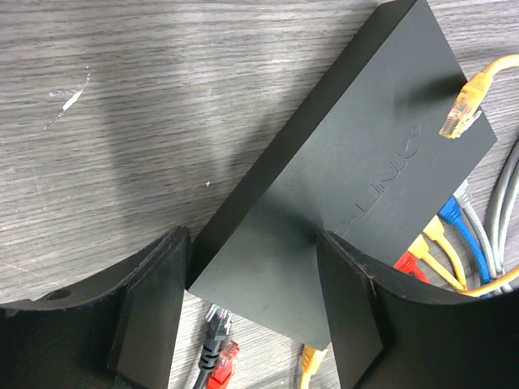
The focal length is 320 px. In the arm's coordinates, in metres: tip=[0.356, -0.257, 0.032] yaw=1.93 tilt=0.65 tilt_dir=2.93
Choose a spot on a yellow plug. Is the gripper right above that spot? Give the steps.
Yellow plug: pixel (435, 230)
Spot straight below the gripper: (253, 235)
Offset right in the picture ~ 0.124 m
Offset up in the picture ~ -0.021 m
Picture right, in the arm's axes = (cos(yaw), sin(yaw)) = (cos(1.93), sin(1.93)) = (-0.352, 0.936)
Picture up, in the arm's axes = (-sin(yaw), cos(yaw)) = (-0.936, -0.352)
Move = offset right * picture right + offset up * picture up = 0.124 * (-0.352, 0.936) + (-0.021) * (-0.936, -0.352) = (-0.024, 0.123) m
New position = tip + move = (0.356, -0.257) + (-0.024, 0.123) = (0.332, -0.134) m
Distance to move = sqrt((-0.024)**2 + 0.123**2) = 0.125 m
Lined up (within 0.02 m)? 0.125 >= 0.02, so no
